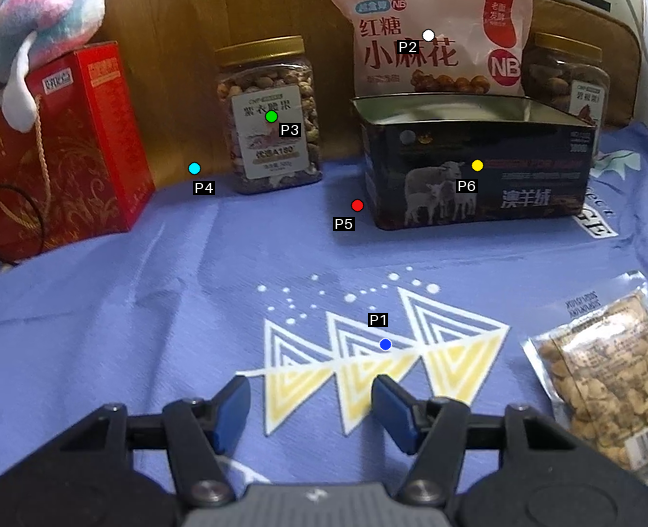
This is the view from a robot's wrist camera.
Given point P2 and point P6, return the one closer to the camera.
point P6

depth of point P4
41.7 cm

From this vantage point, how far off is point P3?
31.6 cm

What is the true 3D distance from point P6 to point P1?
15.4 cm

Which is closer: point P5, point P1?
point P1

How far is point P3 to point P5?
11.6 cm

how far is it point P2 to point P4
31.0 cm

